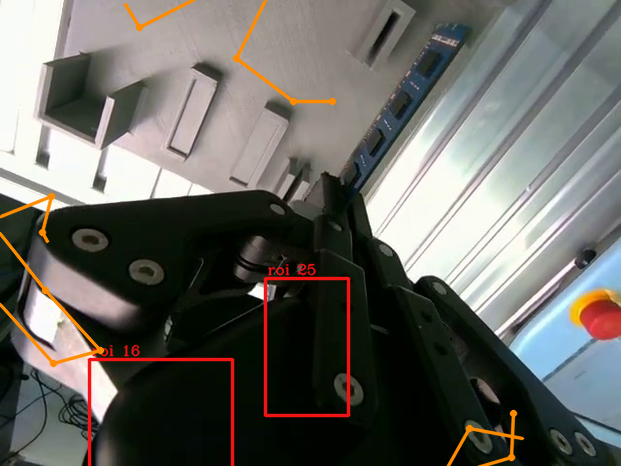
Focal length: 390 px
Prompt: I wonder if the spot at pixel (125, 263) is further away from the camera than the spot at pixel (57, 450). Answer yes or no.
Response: no

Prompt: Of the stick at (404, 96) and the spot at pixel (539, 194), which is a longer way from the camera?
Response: the spot at pixel (539, 194)

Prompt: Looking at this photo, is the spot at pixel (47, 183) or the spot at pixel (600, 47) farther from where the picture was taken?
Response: the spot at pixel (47, 183)

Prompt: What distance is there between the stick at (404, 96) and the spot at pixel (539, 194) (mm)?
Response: 187 millimetres

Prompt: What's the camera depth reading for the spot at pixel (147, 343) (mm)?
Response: 72 millimetres

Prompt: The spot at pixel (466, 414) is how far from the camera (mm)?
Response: 71 millimetres

